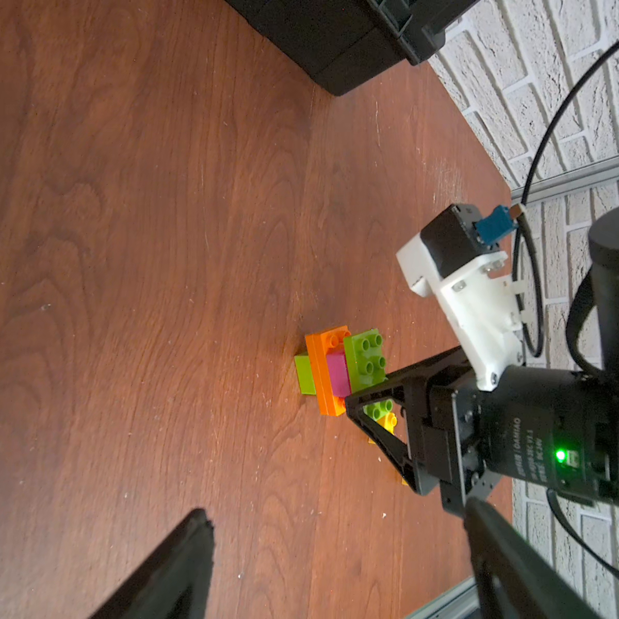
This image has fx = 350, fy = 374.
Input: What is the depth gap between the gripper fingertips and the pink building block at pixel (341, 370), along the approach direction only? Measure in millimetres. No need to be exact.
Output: Close to 162 mm.
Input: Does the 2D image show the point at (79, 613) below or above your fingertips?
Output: The point at (79, 613) appears below the fingertips in the 2D image.
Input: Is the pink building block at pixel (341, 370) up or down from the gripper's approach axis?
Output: It's down.
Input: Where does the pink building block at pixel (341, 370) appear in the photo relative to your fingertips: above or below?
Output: The pink building block at pixel (341, 370) appears above the fingertips in the photo.
